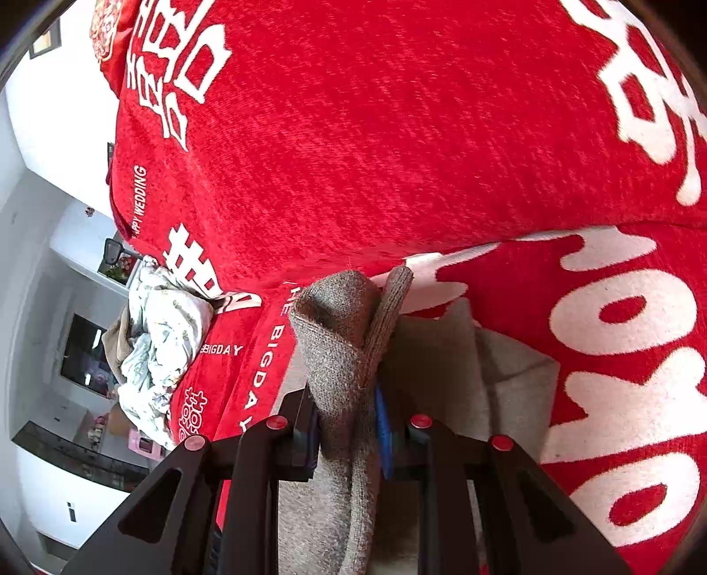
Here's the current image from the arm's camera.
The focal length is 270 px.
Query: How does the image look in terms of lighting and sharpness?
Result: The scene is brightly lit and mostly clear, with a wide-angle distortion that makes the room look tilted and curved.
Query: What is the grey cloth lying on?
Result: The grey cloth is lying on red fabric with white lettering.
Query: Pixel (342, 258) to the red blanket at (398, 133), how far, in cm? Leave out the unit.
Result: 16.6
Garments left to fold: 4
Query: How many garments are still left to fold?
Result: There are 4 garments left to fold.
Query: Would you say the red blanket at (398, 133) is behind pixel (377, 215), depth-wise, from the camera's view? Return a boolean.
Result: False
Query: How far does pixel (342, 258) lie from the point of view of this shot, in cm? Leave out the unit.
Result: 30.1
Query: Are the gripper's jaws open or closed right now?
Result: Partly closed, pinching fabric
